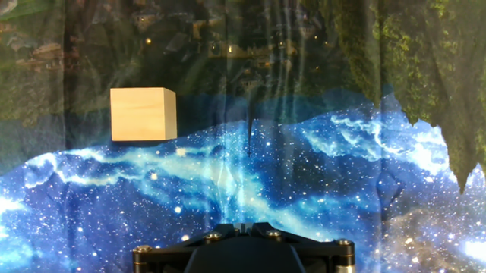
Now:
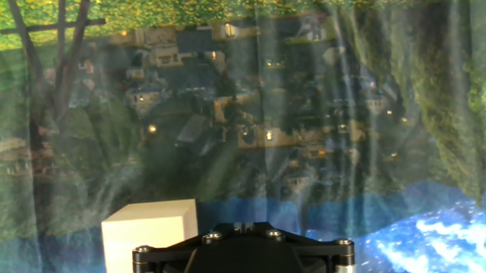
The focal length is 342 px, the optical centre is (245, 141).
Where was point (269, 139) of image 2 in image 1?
[230, 52]
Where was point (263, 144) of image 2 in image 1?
[225, 55]
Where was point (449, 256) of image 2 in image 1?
[353, 143]
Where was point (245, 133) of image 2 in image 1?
[213, 46]
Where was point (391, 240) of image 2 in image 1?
[312, 128]
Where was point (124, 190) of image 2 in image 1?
[127, 83]
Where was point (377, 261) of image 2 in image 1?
[300, 142]
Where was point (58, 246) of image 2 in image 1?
[78, 121]
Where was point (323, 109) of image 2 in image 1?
[269, 32]
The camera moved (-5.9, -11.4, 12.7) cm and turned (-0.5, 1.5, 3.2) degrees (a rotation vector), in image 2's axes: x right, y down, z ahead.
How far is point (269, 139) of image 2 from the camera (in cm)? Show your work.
Same point in image 1: (230, 52)
Lens distortion: small
Without the rotation = (230, 52) rotated by (0.5, -1.5, -3.2) degrees = (216, 50)
Parallax in y = 50 - 139 = -89 px
Pixels from centre = 50 - 141 = -91 px
Depth = (focal length * move down - pixels from centre * move ahead) / parallax = (342 * (-11.4) - (-91) * 12.7) / (-89) = (-3898.8 - (-1155.7)) / (-89) = -2743.1 / (-89) = 30.8 cm
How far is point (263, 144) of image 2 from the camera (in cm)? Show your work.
Same point in image 1: (225, 55)
Lens distortion: small
Without the rotation = (225, 55) rotated by (0.5, -1.5, -3.2) degrees = (211, 53)
Parallax in y = 53 - 144 = -91 px
Pixels from centre = 53 - 141 = -88 px
Depth = (focal length * move down - pixels from centre * move ahead) / parallax = (342 * (-11.4) - (-88) * 12.7) / (-91) = (-3898.8 - (-1117.6)) / (-91) = -2781.2 / (-91) = 30.6 cm
